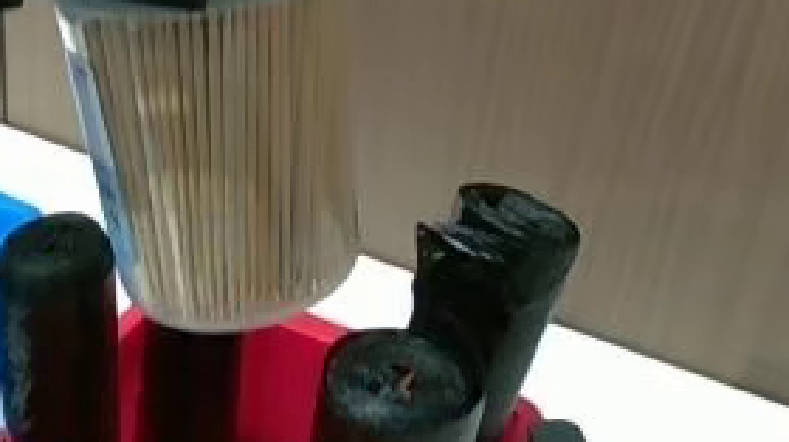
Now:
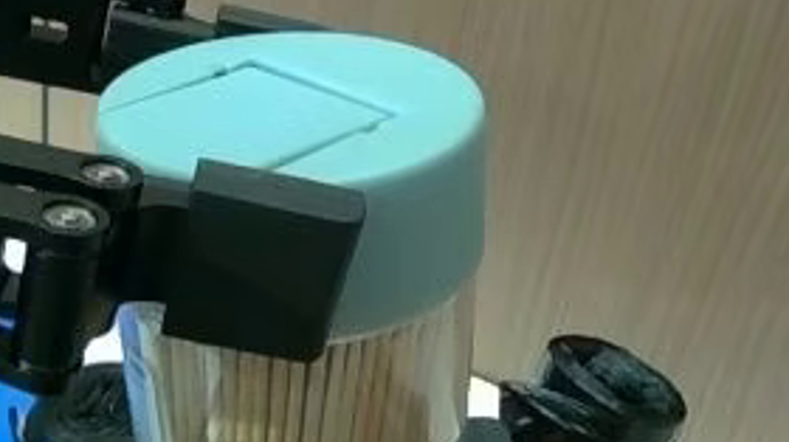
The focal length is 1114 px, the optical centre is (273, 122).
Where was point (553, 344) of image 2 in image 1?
[464, 190]
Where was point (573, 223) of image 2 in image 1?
[496, 118]
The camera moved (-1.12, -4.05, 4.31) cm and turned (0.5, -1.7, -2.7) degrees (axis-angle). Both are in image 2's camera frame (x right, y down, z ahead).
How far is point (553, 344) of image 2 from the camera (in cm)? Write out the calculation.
In image 1: (464, 190)
Lens distortion: small
Corrected for the turn = (464, 190) rotated by (-0.5, 1.7, 2.7) degrees = (495, 210)
Parallax in y = 210 − 344 = -134 px
Pixels from centre = 210 − 122 = 88 px
Depth = (focal length × move down − pixels from centre × move ahead) / parallax = (1114 × (-4.05) − 88 × 4.31) / (-134) = (-4511.7 − 379.28) / (-134) = -4890.98 / (-134) = 36.5 cm
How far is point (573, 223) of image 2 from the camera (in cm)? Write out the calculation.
In image 1: (496, 118)
Lens distortion: small
Corrected for the turn = (496, 118) rotated by (-0.5, 1.7, 2.7) degrees = (530, 139)
Parallax in y = 139 − 223 = -84 px
Pixels from centre = 139 − 122 = 17 px
Depth = (focal length × move down − pixels from centre × move ahead) / parallax = (1114 × (-4.05) − 17 × 4.31) / (-84) = (-4511.7 − 73.27) / (-84) = -4584.97 / (-84) = 54.6 cm
